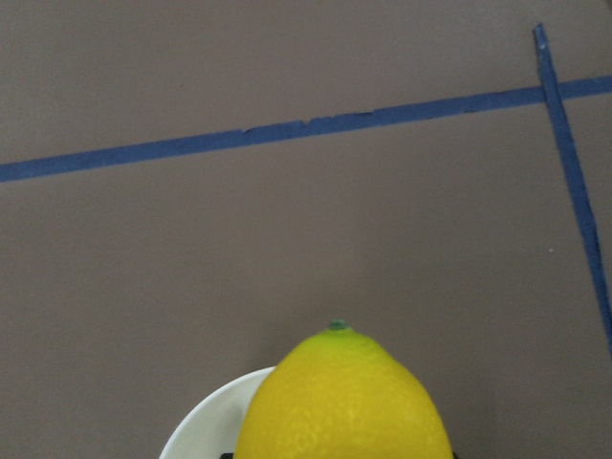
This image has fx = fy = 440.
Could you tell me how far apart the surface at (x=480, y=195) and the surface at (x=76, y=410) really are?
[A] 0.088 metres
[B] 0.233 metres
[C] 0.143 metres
B
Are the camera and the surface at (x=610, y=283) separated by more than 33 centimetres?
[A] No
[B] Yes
A
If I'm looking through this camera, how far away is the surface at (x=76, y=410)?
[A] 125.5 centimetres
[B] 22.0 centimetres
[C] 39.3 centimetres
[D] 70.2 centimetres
B
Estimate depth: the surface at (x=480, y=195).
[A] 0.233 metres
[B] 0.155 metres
A
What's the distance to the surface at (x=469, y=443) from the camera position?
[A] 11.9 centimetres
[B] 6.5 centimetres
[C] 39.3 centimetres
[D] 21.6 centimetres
D
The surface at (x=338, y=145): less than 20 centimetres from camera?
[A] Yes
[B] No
B
